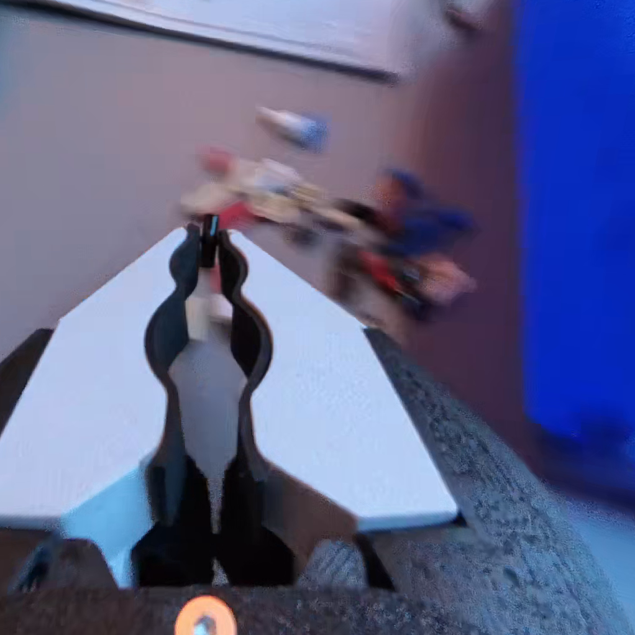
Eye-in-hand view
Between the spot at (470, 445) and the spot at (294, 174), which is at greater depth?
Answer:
The spot at (294, 174).
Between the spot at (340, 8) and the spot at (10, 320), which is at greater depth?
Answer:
The spot at (340, 8).
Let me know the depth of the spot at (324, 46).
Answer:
~235 mm.
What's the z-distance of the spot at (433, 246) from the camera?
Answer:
~208 mm.
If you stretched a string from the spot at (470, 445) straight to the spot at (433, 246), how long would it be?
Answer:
~138 mm.
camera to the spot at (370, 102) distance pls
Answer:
~230 mm.
